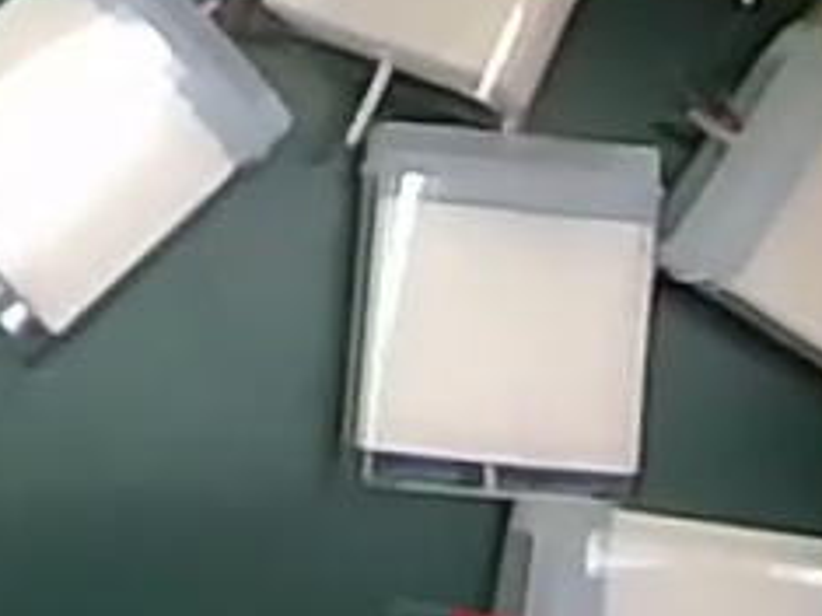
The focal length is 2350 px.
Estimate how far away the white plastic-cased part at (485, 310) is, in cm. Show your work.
Opposite edges: (497, 131), (497, 497)
Actual span ≈ 5.3 cm
Apparent span = 497 − 131 = 366 px
Depth = focal length × actual span / apparent span = 2350 × 5.3 / 366 = 34.0 cm
